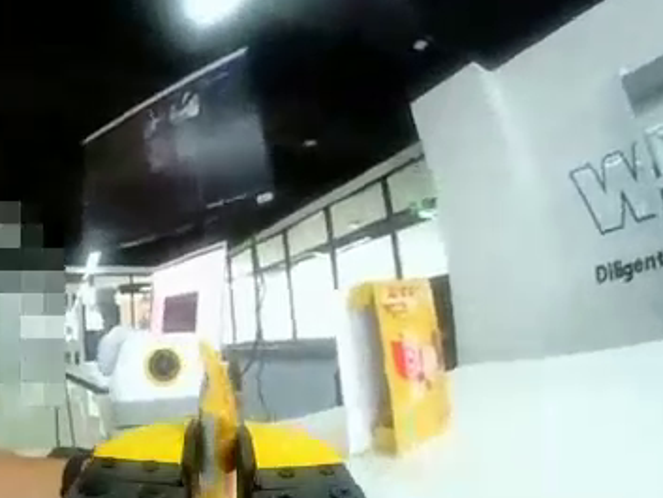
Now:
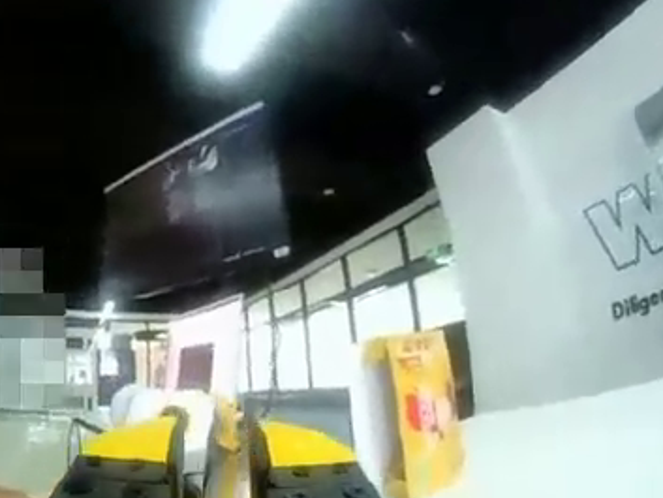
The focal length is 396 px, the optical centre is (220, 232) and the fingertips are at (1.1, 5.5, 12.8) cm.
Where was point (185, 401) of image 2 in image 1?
[172, 342]
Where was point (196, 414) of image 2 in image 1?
[180, 358]
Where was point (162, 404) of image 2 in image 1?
[150, 349]
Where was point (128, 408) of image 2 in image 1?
[117, 356]
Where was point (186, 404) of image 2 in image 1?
[174, 346]
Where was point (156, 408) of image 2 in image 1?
[145, 354]
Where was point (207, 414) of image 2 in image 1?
[196, 359]
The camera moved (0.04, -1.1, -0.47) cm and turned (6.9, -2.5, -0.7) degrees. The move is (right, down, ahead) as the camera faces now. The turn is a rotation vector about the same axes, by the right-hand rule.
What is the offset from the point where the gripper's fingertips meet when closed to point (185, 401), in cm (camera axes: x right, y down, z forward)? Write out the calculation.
In image 1: (172, 342)
Lens distortion: small
With the camera's turn undone = (172, 342) rotated by (-6.9, 2.5, 0.7) degrees = (186, 394)
Disparity in y = 394 - 401 = -7 px, too small to triangulate
Depth ≈ 26.8 cm
Right of the camera ≈ -2.6 cm
Down from the camera ≈ 12.2 cm
Offset = (right, down, depth) - fingertips = (-2.6, 12.2, 26.8) - (1.1, 5.5, 12.8) = (-3.7, 6.7, 14.0) cm
If I closed now, would that point be between the fingertips? no
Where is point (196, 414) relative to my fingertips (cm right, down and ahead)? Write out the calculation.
In image 1: (180, 358)
Lens distortion: too large to triangulate
Depth ≈ 26.1 cm
Right of the camera ≈ -1.8 cm
Down from the camera ≈ 12.9 cm
Offset = (right, down, depth) - fingertips = (-1.8, 12.9, 26.1) - (1.1, 5.5, 12.8) = (-2.9, 7.4, 13.3) cm
If I closed now, would that point be between the fingertips? no
